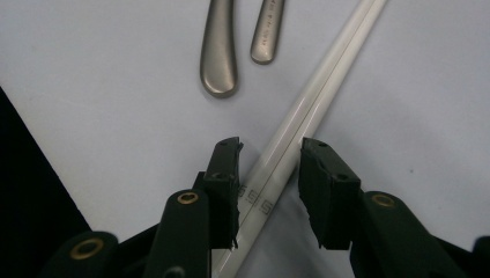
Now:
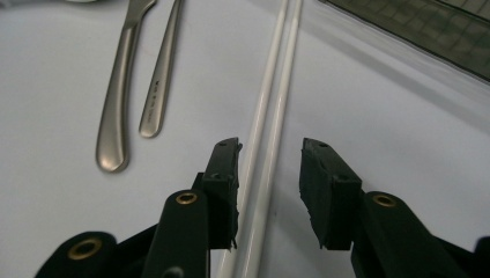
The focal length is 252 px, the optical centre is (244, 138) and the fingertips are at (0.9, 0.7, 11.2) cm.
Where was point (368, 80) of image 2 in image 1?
out of view
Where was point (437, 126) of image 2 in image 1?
out of view
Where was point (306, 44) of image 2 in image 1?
out of view
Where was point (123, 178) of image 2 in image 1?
[231, 105]
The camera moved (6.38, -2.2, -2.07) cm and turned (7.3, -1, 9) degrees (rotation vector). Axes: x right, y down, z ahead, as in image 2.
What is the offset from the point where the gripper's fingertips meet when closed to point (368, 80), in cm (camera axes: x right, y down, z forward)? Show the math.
Same point in image 1: out of view, so can't triangulate
Depth ≈ 15.4 cm
Right of the camera = (x - centre x) * depth / focal length = (368 - 244) * 15.4 / 252 = 7.6 cm
Down from the camera = (y - centre y) * depth / focal length = (80 - 138) * 15.4 / 252 = -3.5 cm
From the fingertips = (right, down, depth) - fingertips = (7.6, -3.5, 15.4) - (0.9, 0.7, 11.2) = (6.7, -4.2, 4.2) cm
Would closing now pinch that exact spot? no
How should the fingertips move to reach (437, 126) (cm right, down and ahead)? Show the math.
Same point in image 1: out of view, so can't triangulate
Depth ≈ 13.8 cm
Right of the camera = (x - centre x) * depth / focal length = (437 - 244) * 13.8 / 252 = 10.6 cm
Down from the camera = (y - centre y) * depth / focal length = (126 - 138) * 13.8 / 252 = -0.7 cm
From the fingertips = (right, down, depth) - fingertips = (10.6, -0.7, 13.8) - (0.9, 0.7, 11.2) = (9.7, -1.4, 2.6) cm
Would closing now pinch that exact spot? no
